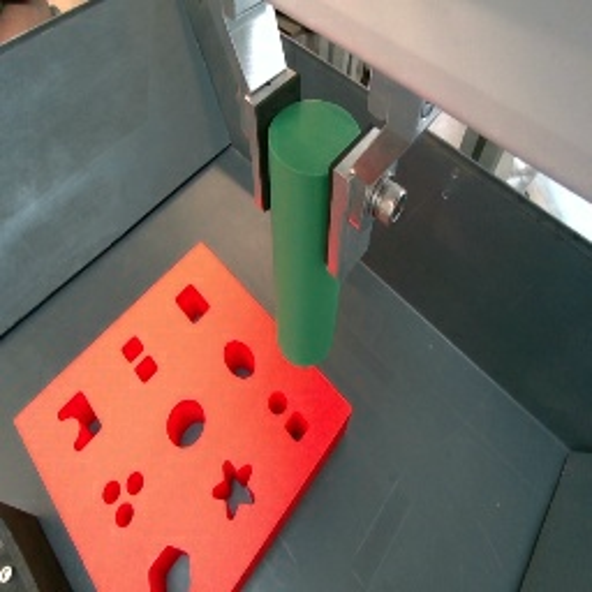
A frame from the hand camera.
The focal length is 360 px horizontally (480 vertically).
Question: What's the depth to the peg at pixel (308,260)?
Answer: ~14.3 cm

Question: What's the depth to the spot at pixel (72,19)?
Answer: ~45.5 cm

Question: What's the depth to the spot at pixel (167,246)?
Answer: ~48.2 cm

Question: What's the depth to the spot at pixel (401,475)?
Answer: ~36.7 cm

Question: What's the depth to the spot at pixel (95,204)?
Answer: ~46.8 cm

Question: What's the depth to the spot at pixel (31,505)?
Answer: ~34.9 cm

